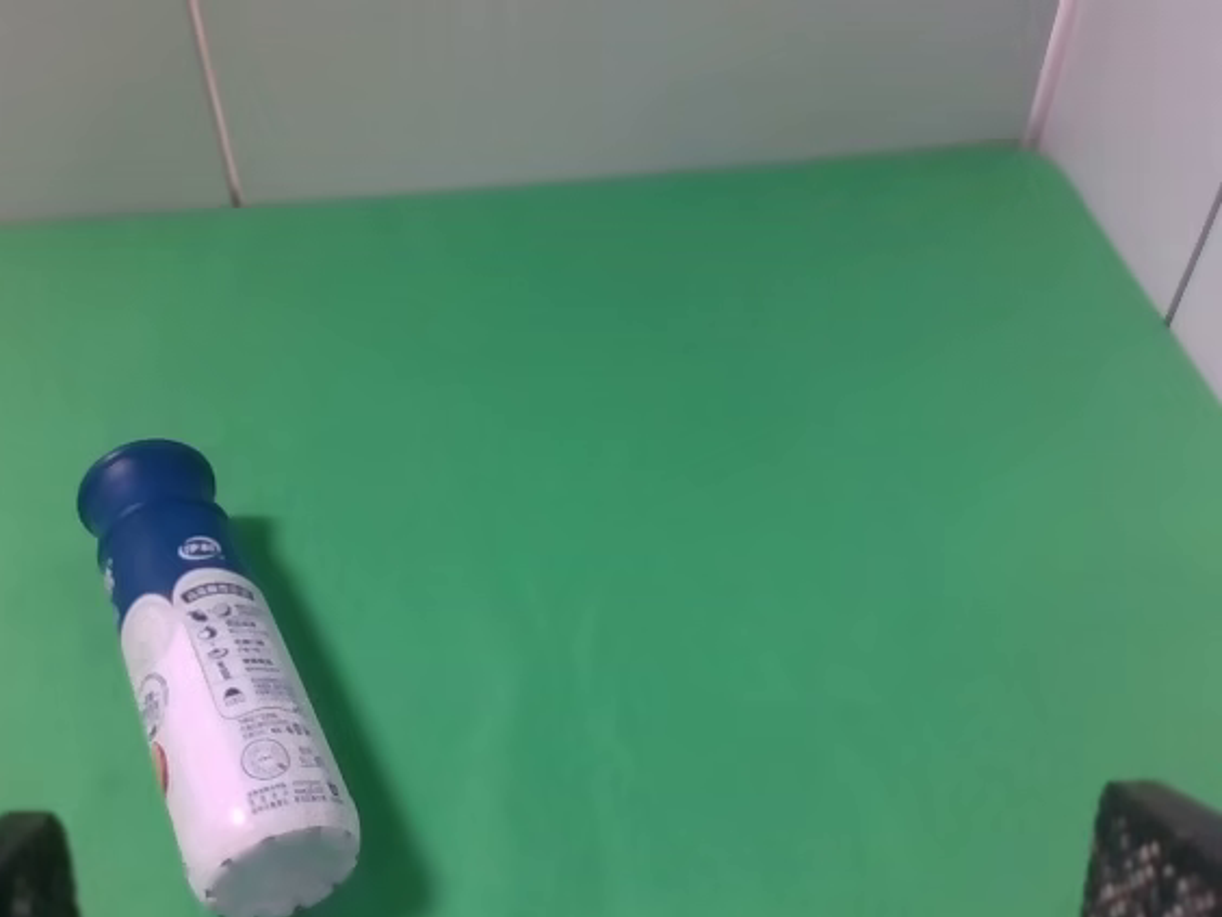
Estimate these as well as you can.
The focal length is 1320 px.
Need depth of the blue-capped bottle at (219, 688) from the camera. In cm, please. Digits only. 39.5
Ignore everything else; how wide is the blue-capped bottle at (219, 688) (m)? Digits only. 0.048
